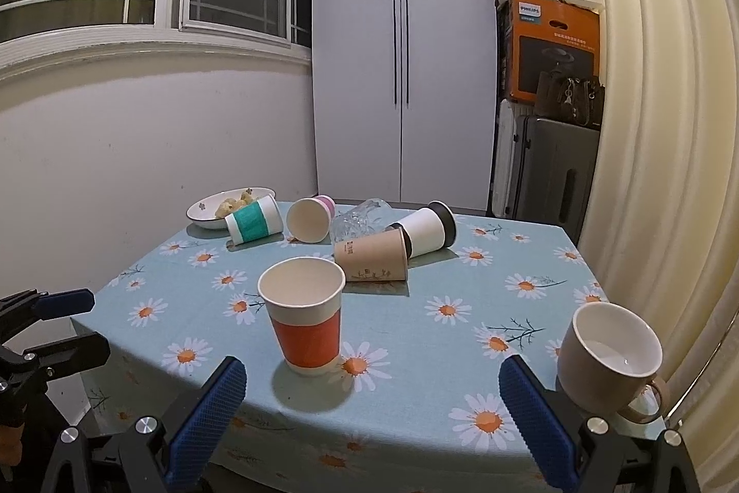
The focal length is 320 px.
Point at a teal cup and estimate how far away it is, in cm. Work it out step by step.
Pixel: (254, 225)
Edge pixels: (248, 204), (259, 239)
Size in pixels = √((259 - 248)² + (239 - 204)²) = 37 px
True size ≈ 6.3 cm
Distance from the camera = focal length · true size / size in pixels = 320 · 6.3 / 37 = 54.5 cm
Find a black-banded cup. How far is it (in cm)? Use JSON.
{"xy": [428, 230], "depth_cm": 44.5}
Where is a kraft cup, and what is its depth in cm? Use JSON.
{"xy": [374, 259], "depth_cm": 38.1}
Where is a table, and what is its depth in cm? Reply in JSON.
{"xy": [133, 343], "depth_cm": 30.1}
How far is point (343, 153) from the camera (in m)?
1.71
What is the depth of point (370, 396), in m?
0.26
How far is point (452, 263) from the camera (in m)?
0.46
